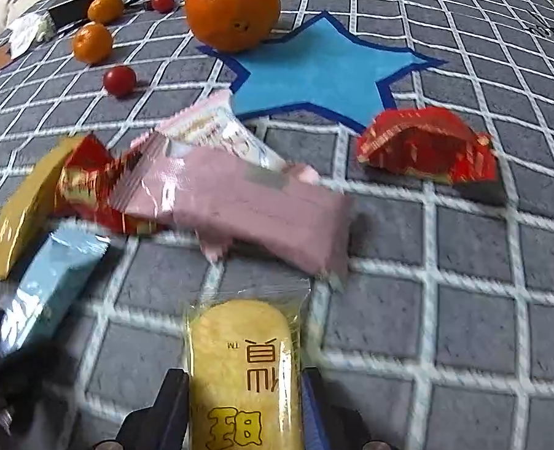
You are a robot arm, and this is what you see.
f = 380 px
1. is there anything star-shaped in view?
Yes, there's a light blue star shape with a dark blue border near the top.
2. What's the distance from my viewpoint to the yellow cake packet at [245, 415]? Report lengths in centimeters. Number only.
10.4
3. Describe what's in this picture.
Several wrapped snacks in different colours, some round orange and red items and a blue star shape lie on a grey cloth with white grid lines, with dark gripper fingers around a clear packet at the bottom.
